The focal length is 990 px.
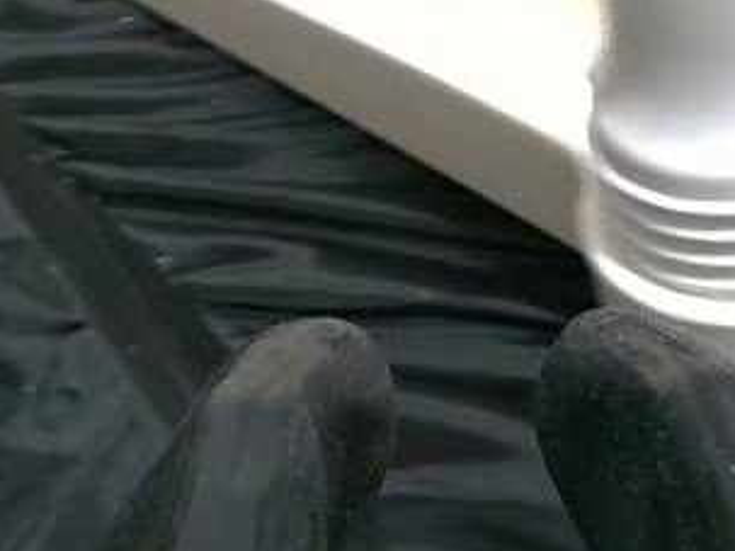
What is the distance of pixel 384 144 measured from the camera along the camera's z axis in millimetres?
217

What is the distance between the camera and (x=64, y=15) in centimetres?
32.8

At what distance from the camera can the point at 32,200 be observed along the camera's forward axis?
258 millimetres

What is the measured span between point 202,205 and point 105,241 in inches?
1.00

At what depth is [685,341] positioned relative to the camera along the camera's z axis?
8.1cm

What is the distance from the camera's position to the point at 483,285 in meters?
0.18

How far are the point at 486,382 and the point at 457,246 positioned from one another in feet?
0.12

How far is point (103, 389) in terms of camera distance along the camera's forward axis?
19.6 cm

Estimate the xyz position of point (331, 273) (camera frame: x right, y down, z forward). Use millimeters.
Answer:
(-7, -1, 198)

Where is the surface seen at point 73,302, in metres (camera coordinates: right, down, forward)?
(-0.066, 0.006, 0.221)

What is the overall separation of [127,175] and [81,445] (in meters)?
0.09

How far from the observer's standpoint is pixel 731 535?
6.2 cm

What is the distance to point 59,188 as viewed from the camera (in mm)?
258

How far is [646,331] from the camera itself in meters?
0.09

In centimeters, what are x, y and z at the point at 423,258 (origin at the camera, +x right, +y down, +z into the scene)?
(1.1, -0.3, 18.9)
